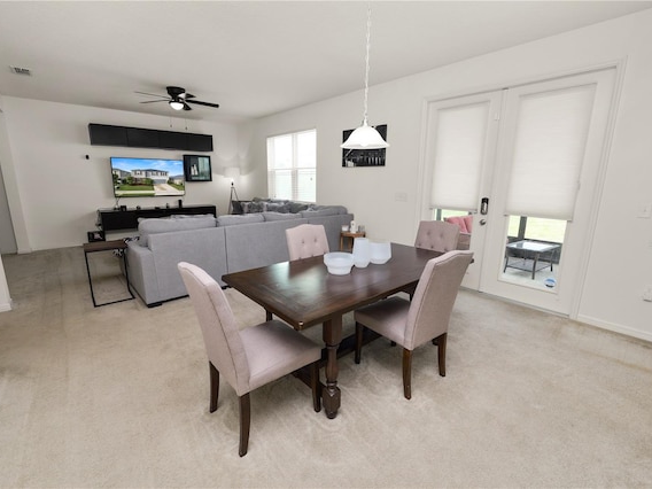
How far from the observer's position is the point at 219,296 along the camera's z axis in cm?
127

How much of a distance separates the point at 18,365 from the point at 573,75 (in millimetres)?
5041

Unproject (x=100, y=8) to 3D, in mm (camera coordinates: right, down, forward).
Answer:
(-1757, -1833, 2323)

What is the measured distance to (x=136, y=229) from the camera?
6.09 metres

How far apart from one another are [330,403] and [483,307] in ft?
7.41

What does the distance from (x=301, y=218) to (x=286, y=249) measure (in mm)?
479

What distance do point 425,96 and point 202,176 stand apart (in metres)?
5.30

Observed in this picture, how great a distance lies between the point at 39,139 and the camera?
5208 millimetres

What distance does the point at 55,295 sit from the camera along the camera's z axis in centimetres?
337

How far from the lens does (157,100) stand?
4963mm

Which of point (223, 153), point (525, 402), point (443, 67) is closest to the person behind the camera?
point (525, 402)

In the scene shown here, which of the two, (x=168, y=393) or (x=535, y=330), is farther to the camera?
(x=535, y=330)

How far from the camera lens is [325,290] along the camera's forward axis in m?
1.74

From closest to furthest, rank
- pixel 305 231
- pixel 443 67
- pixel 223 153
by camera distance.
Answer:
1. pixel 305 231
2. pixel 443 67
3. pixel 223 153

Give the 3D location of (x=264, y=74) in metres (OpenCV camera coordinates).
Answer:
(-0.78, -2.16, 3.81)

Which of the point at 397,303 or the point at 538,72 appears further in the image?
the point at 538,72

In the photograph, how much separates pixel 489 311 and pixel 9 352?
4.17 metres

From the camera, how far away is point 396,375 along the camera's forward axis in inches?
82.7

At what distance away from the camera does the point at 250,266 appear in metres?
3.85

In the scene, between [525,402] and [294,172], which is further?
[294,172]

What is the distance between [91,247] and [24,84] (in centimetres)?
303

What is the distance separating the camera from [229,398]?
6.11ft

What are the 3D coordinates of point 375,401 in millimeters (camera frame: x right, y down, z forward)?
(305, 964, 1855)
